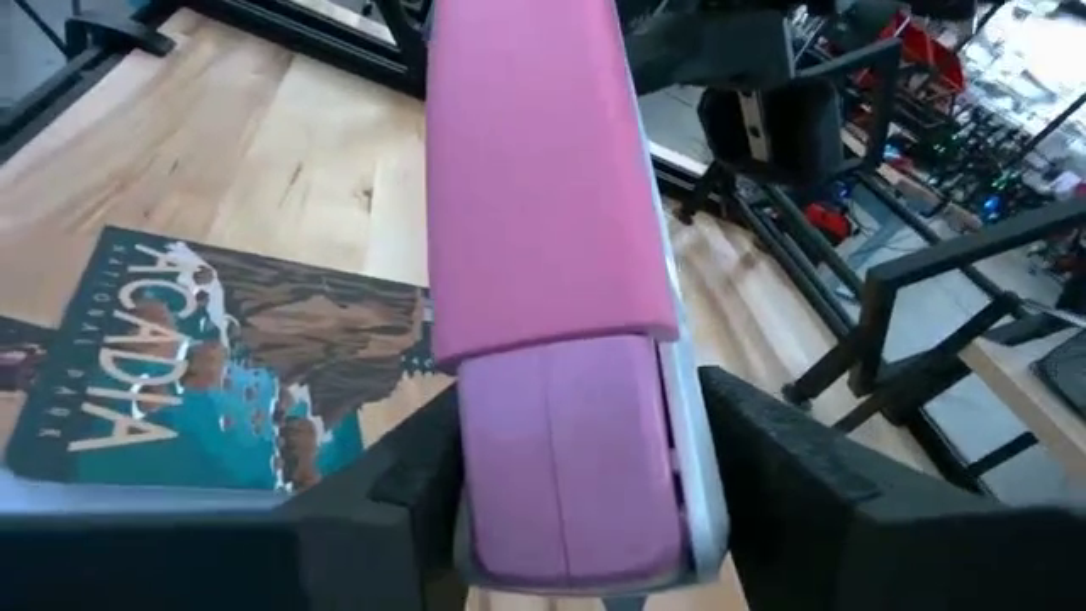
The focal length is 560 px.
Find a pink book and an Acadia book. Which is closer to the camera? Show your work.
Pink book: pixel (535, 202), depth ~ 7.9 cm
Acadia book: pixel (187, 367), depth ~ 25.2 cm
Comparison: 7.9 < 25.2
Closer: pink book
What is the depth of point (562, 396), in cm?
7.1
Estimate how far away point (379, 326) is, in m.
0.33
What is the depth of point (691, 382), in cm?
7.5
